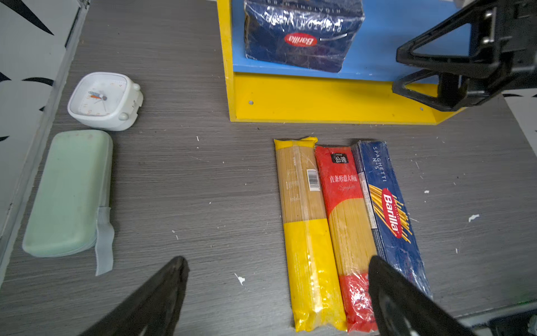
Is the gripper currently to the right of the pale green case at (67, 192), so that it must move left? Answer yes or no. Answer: Yes
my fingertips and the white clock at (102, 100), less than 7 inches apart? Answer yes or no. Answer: No
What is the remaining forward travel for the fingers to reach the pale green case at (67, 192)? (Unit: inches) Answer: 6.3
